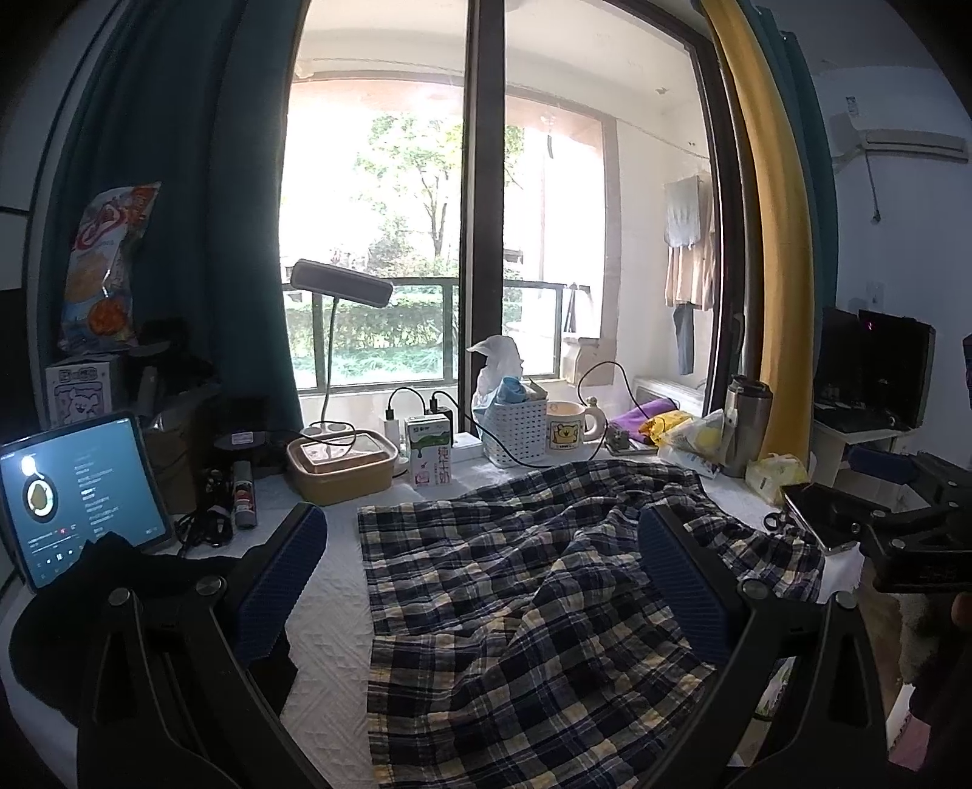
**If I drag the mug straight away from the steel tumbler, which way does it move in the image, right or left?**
Left

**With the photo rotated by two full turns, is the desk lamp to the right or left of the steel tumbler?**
Left

